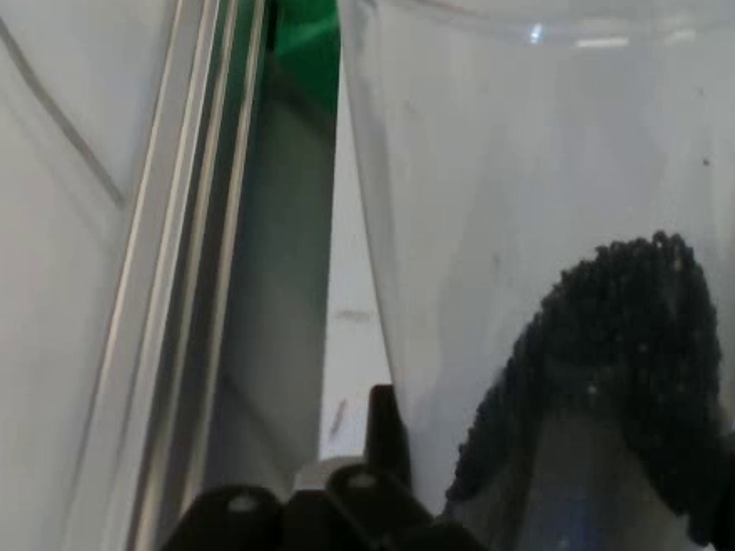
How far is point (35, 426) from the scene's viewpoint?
591 millimetres

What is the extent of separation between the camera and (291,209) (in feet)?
2.941

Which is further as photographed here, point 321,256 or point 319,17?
point 321,256

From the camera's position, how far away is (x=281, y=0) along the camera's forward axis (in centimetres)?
82.3

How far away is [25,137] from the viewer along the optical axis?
0.655 m

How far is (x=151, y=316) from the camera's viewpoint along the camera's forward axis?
60.6 centimetres

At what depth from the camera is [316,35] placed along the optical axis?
0.820 meters

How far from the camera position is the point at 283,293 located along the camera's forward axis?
0.841 meters

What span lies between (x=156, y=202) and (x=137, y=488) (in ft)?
0.680

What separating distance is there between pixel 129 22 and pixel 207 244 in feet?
0.760

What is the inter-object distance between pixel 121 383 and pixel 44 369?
5.8 centimetres

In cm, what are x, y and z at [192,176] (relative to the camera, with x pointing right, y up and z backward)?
(-11.6, 6.6, -66.8)

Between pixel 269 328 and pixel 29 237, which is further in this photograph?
pixel 269 328

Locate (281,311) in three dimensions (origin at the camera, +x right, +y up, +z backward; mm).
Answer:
(-71, -30, -829)

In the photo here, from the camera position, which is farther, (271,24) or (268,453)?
(271,24)

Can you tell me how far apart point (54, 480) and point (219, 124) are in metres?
0.268

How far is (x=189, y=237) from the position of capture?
2.113 feet
